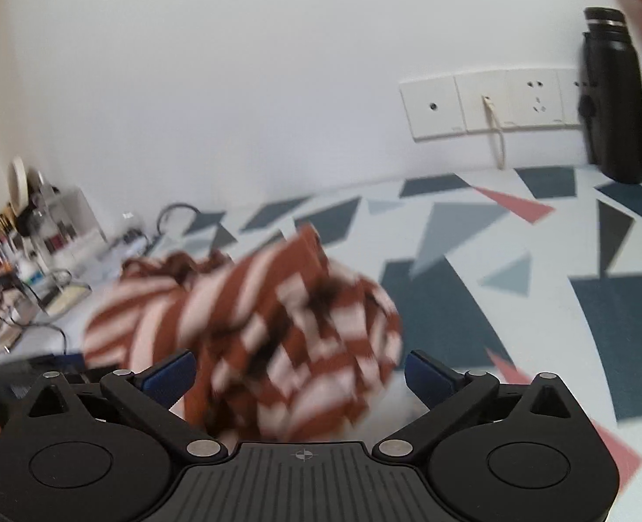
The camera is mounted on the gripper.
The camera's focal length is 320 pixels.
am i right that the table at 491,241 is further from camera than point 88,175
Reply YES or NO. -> NO
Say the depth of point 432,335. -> 0.232 m
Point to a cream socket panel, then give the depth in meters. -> 491,101, 0.396 m
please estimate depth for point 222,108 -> 0.546 m
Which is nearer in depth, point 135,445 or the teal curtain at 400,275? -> not visible
